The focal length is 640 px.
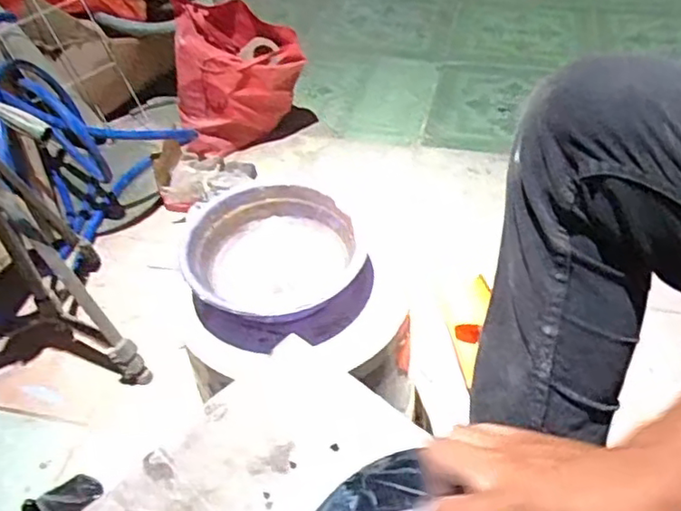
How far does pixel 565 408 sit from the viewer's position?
0.502m

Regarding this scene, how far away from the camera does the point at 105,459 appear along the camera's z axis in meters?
0.952

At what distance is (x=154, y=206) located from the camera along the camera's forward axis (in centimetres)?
129.7

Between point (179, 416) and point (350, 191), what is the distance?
0.605m

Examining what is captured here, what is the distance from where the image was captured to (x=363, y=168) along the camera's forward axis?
137.4 cm

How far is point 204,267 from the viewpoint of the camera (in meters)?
0.699

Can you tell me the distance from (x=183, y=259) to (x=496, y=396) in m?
0.357

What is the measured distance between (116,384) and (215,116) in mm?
603

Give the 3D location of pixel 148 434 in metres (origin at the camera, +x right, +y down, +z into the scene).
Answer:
(-0.288, 0.267, 0.964)

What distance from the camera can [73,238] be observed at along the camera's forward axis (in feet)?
3.776

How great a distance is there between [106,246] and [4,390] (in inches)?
12.85

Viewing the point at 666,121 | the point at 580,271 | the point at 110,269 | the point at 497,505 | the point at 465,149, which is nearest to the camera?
the point at 497,505

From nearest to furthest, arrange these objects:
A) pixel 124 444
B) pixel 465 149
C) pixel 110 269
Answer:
pixel 124 444 < pixel 110 269 < pixel 465 149

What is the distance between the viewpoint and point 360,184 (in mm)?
1358

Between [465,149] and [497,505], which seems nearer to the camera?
[497,505]

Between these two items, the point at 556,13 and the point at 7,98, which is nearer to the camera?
the point at 7,98

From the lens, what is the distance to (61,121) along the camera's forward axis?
3.655 feet

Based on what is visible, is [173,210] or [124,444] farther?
[173,210]

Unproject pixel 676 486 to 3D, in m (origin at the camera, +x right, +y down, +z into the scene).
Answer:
(0.174, 0.120, 0.328)

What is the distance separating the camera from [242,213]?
753 millimetres

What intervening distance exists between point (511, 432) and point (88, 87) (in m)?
1.304

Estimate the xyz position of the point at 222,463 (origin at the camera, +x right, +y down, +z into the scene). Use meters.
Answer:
(-0.092, 0.162, 0.502)
